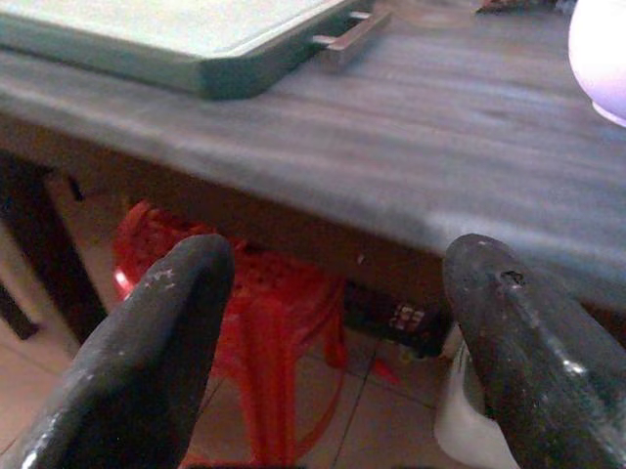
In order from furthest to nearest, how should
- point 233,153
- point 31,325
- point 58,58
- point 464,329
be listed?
point 31,325
point 58,58
point 233,153
point 464,329

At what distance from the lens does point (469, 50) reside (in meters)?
0.33

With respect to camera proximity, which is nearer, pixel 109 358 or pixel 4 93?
pixel 109 358

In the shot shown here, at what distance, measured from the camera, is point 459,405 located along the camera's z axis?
70.8cm

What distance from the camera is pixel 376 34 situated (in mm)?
341

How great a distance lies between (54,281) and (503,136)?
507 mm

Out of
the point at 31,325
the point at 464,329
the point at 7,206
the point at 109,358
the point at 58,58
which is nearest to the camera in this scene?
the point at 109,358

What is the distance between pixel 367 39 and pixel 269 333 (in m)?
0.33

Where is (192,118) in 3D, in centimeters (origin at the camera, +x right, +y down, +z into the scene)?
(-6.3, -5.8, 20.2)

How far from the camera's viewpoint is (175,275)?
0.07 metres

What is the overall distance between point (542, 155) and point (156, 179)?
19.8 cm

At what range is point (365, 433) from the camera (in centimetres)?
77.7

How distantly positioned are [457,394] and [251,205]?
675mm

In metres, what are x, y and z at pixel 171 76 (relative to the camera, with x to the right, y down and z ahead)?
(-0.078, -0.085, 0.214)

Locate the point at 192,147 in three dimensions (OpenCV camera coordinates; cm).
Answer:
(-5.8, -4.0, 18.4)

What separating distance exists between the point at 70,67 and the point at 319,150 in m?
0.17

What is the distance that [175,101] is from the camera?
0.705 ft

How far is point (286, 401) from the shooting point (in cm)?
55.1

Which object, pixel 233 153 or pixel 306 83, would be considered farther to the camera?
pixel 306 83

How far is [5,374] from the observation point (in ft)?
2.66

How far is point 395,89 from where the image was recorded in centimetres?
25.2

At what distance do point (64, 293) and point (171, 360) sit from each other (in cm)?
52.8

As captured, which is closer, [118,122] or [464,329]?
[464,329]
